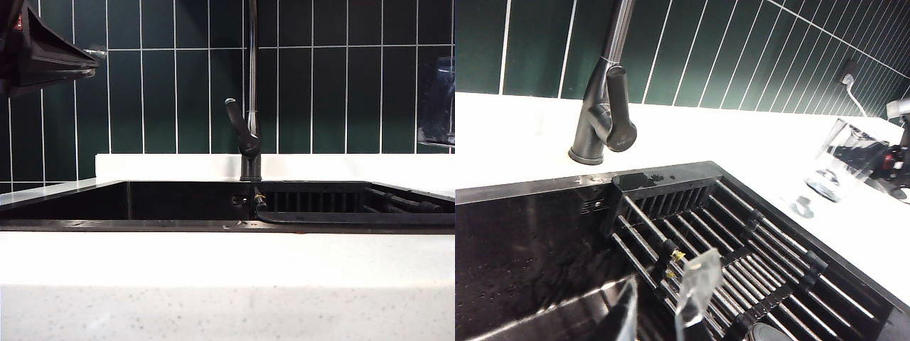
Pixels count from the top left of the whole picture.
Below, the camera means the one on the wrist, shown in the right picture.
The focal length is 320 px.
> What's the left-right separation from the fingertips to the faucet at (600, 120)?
It's 102 mm left.
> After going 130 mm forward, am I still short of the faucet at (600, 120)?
yes
